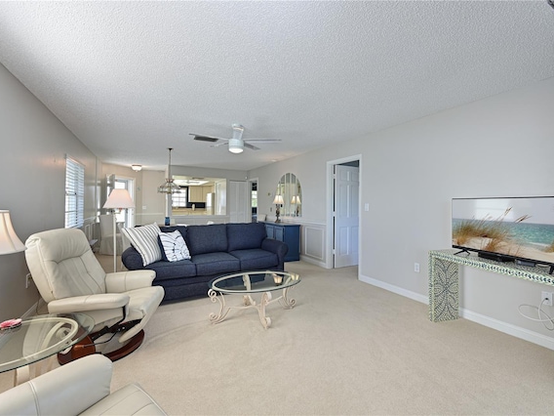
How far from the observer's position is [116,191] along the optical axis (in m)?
3.67

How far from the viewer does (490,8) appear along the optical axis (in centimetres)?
161

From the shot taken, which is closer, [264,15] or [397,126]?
[264,15]

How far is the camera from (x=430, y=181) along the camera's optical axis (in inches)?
135

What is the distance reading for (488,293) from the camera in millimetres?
2852

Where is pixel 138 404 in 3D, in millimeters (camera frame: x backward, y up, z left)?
(-1126, -823, 583)

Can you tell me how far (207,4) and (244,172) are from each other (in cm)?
742

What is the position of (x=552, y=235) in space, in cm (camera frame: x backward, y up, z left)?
(-224, -23, -225)

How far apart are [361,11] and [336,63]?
1.93ft

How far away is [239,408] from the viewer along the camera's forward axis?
1.63 meters

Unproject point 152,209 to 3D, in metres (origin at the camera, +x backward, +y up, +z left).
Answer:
(-8.94, -0.05, 4.14)

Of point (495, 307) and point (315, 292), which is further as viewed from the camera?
point (315, 292)

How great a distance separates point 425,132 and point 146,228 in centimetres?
393

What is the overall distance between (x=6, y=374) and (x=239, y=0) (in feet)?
9.92

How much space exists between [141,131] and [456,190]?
4.45 meters

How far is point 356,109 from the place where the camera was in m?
3.24

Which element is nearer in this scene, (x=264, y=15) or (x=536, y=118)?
(x=264, y=15)

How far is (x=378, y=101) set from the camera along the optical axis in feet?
9.77

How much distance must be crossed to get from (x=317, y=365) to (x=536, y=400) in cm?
139

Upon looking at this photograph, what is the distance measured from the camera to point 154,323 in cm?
279

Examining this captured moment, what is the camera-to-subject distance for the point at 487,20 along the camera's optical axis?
172 cm

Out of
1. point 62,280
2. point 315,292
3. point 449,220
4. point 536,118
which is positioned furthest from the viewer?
point 315,292

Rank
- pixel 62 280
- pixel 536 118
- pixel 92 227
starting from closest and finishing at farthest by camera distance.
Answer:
1. pixel 62 280
2. pixel 536 118
3. pixel 92 227
